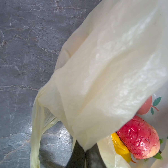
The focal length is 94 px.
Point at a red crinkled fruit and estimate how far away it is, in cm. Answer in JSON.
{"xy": [139, 138], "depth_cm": 13.1}
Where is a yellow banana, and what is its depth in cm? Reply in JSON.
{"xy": [120, 145], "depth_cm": 13.8}
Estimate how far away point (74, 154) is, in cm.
6.1
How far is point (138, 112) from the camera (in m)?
0.175
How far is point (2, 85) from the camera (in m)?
0.126
